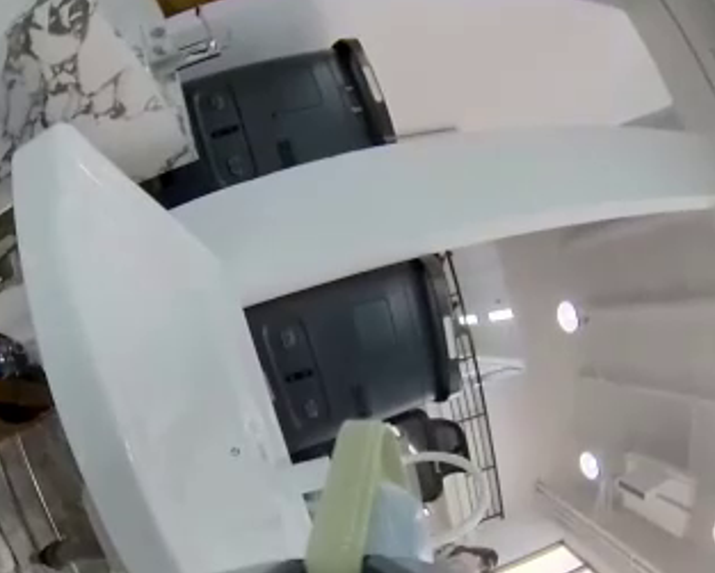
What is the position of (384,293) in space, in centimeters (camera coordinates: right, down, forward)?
(7.8, 1.8, 99.8)

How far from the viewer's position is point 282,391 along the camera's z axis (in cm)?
94.8

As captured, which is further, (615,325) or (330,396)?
(615,325)

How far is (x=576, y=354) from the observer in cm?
569.0

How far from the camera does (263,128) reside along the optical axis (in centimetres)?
104.6

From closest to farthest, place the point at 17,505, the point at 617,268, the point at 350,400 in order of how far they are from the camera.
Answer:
1. the point at 17,505
2. the point at 350,400
3. the point at 617,268

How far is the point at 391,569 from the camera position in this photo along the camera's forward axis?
0.248ft

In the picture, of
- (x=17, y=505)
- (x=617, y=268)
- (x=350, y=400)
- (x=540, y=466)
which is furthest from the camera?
(x=540, y=466)

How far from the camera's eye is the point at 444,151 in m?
0.746

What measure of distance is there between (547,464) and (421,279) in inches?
260.70

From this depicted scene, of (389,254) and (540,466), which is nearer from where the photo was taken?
(389,254)

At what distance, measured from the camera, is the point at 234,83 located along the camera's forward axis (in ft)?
3.428

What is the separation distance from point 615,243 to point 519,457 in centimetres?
400.7

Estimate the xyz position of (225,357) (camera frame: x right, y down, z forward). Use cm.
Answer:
(-21.9, 11.0, 53.6)

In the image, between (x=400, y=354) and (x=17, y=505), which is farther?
(x=400, y=354)

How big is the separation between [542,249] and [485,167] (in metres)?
5.754

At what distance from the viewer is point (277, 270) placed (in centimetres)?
67.9

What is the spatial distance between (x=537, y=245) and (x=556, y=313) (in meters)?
1.206

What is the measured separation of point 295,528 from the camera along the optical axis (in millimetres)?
518

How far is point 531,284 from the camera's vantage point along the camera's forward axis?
18.711ft

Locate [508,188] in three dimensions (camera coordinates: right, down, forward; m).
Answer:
(0.324, -0.223, 0.755)

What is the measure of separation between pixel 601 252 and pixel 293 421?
19.701 feet

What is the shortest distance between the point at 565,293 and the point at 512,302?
107.7 centimetres
